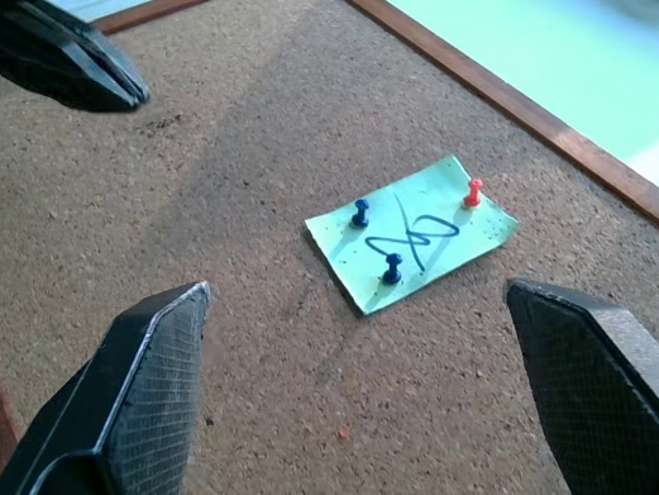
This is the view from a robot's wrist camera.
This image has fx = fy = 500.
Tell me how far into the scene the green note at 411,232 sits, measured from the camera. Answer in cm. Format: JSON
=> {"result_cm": 22.4}
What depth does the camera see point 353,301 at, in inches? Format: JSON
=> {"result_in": 8.0}
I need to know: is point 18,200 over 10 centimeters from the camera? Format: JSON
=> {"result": true}
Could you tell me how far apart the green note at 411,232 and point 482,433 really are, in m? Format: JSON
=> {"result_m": 0.090}
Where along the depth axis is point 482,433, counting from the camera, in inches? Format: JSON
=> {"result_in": 6.8}
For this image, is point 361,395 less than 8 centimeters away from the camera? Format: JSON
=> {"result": false}
